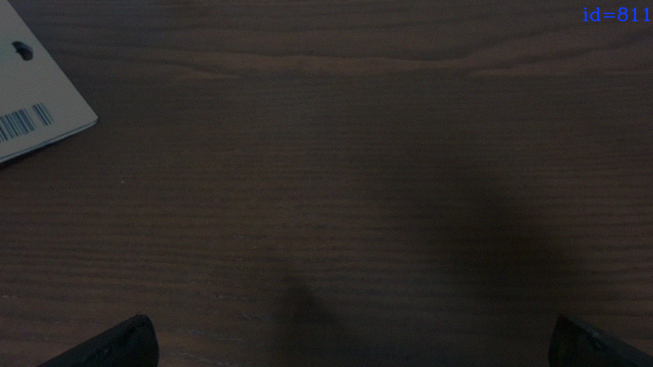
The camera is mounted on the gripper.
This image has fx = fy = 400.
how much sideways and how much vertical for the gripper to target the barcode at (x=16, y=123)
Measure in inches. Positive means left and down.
[+7.4, -0.9]
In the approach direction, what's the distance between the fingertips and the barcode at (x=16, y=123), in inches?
5.9
